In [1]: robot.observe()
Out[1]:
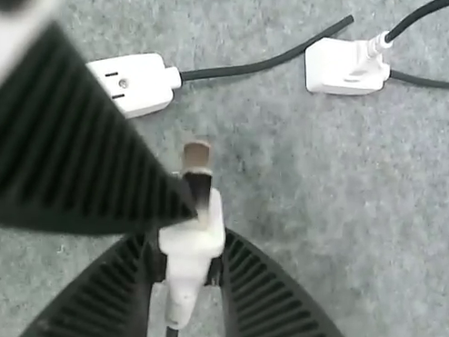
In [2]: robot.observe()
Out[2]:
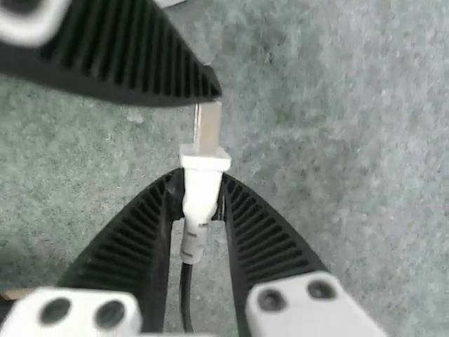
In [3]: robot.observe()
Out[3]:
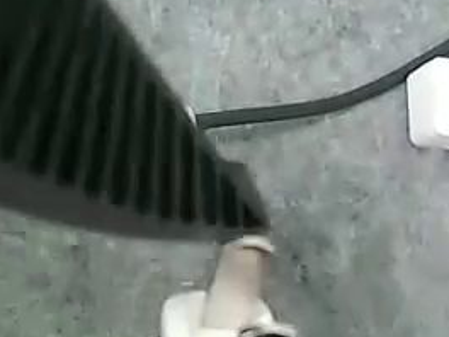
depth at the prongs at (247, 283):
11cm
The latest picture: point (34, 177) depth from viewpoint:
7cm
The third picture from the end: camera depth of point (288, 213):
27cm
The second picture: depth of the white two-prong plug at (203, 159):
11cm
